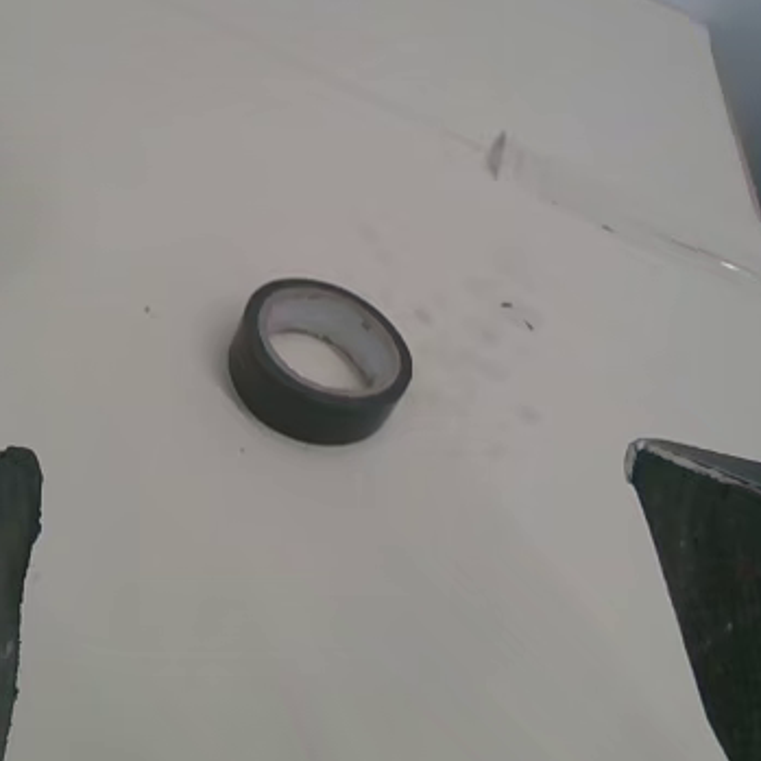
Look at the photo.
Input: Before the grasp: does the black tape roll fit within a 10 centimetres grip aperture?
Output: Yes
